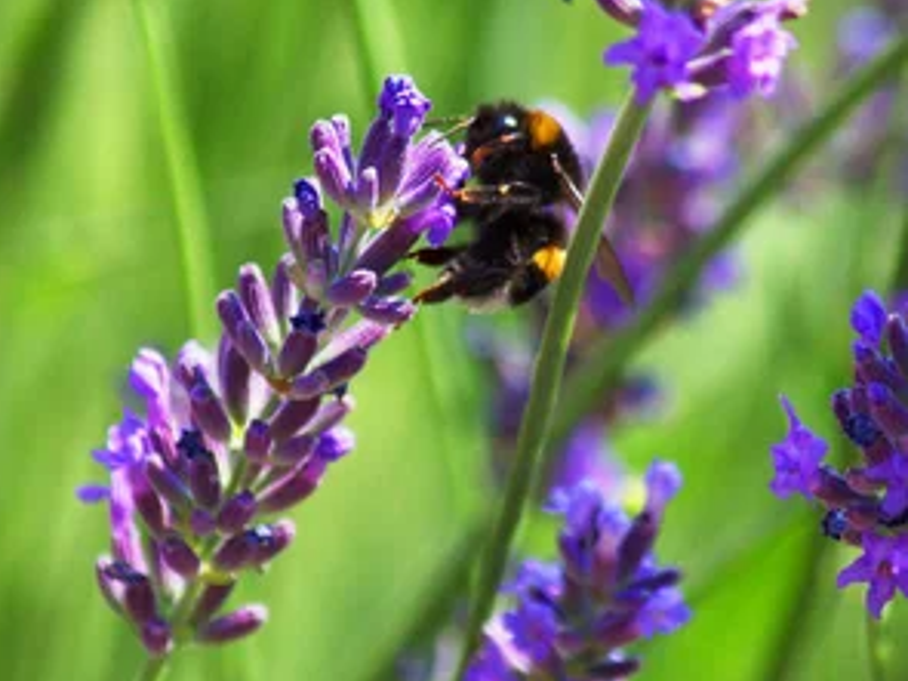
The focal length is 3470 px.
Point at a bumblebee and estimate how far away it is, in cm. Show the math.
Pixel: (512, 214)
Endpoints: (490, 309), (534, 109)
Span in pixels = sqrt((534 - 490)^2 + (309 - 109)^2) = 205 px
Real span: about 1.6 cm
Distance from the camera = focal length * real span / span in pixels = 3470 * 1.6 / 205 = 27.1 cm
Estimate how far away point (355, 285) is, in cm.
20.7
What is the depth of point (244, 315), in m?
0.21
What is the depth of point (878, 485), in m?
0.21
